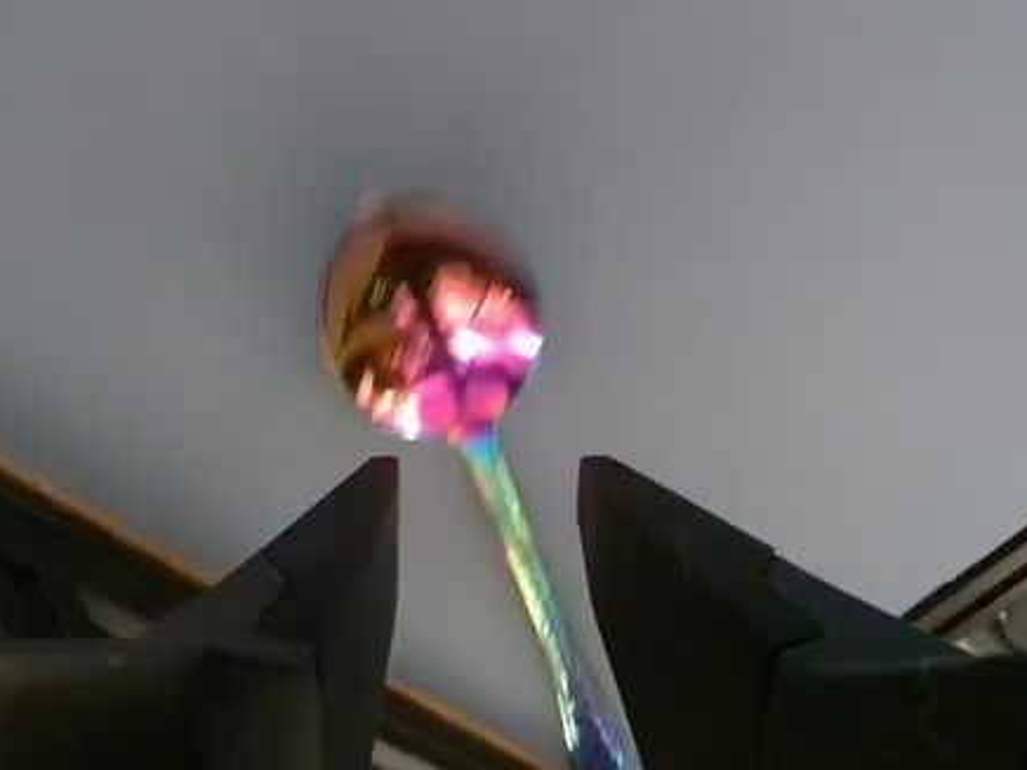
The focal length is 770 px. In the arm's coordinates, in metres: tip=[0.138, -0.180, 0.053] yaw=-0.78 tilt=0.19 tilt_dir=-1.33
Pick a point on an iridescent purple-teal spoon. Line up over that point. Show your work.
Iridescent purple-teal spoon: pixel (446, 370)
Going straight down, the gripper lands at: (421, 327)
Offset right in the picture ≈ 0.006 m
Offset up in the picture ≈ -0.011 m
Picture right, in the arm's axes = (cos(yaw), sin(yaw)) = (cos(-0.78), sin(-0.78)) = (0.711, -0.703)
Picture up, in the arm's axes = (-sin(yaw), cos(yaw)) = (0.703, 0.711)
Move = offset right × picture right + offset up × picture up = 0.006 × (0.711, -0.703) + (-0.011) × (0.703, 0.711) = (-0.003, -0.012) m
Goal = tip + move = (0.138, -0.180) + (-0.003, -0.012) = (0.135, -0.192) m
Length of the move = √((-0.003)² + (-0.012)²) = 0.012 m
Lined up already (within 0.02 m)? 0.012 < 0.02, so yes
